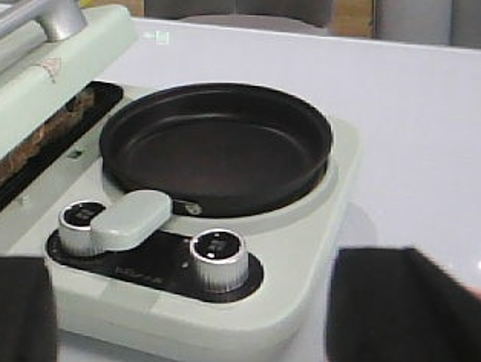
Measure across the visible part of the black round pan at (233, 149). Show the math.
Real size ~ 15.7 cm
Edge pixels: (101, 150), (330, 150)
Apparent size = 330 - 101 = 229 px
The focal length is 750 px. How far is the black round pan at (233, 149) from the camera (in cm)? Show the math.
Distance = focal length * real size / apparent size = 750 * 15.7 / 229 = 51.4 cm
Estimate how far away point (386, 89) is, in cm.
76.9
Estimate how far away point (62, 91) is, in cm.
51.3
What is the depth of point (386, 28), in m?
1.230
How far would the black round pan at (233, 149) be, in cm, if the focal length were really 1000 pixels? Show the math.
Distance = focal length * real size / apparent size = 1000 * 15.7 / 229 = 68.6 cm
